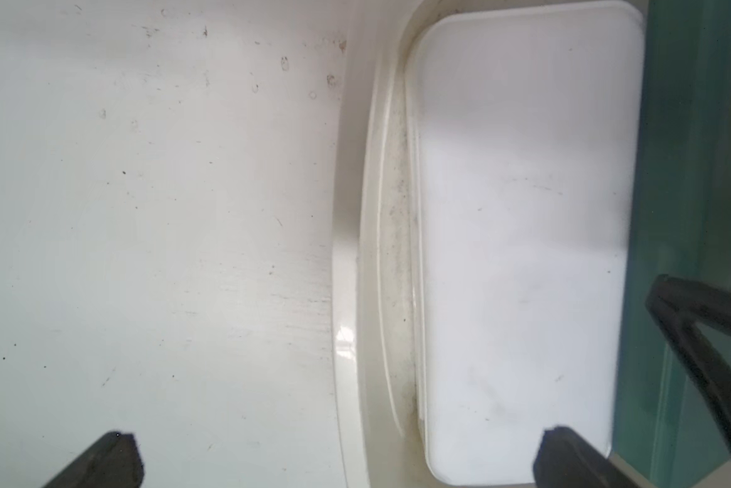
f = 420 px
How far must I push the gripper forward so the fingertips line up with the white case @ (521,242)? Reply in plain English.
Looking down the gripper's axis, the fingertips are behind the white case @ (521,242) by 9.0 centimeters.
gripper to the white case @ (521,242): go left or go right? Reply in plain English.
The white case @ (521,242) is positioned to the gripper's right.
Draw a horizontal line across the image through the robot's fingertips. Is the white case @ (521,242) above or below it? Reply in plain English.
The white case @ (521,242) appears above the robot's fingertips in the image.
